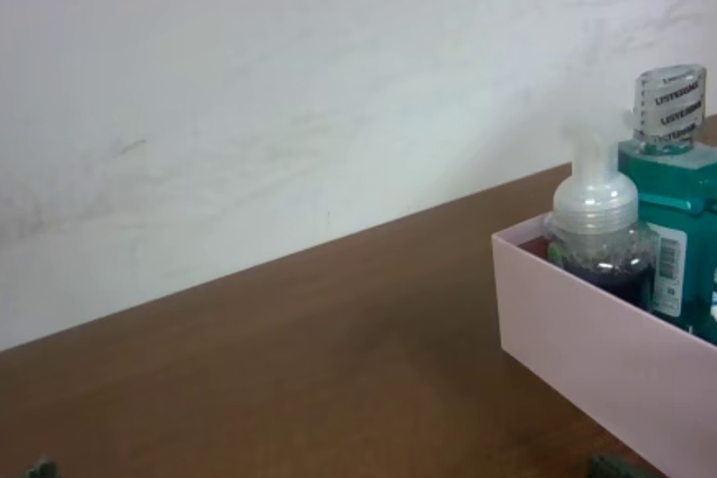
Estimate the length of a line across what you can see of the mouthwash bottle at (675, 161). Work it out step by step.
Physical size ≈ 14.1 cm
Edges: (654, 69), (710, 305)
Size in the image = √((710 − 654)² + (305 − 69)²) = 243 px
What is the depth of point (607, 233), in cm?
28.5
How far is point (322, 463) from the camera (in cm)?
33.7
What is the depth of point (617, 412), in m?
0.293
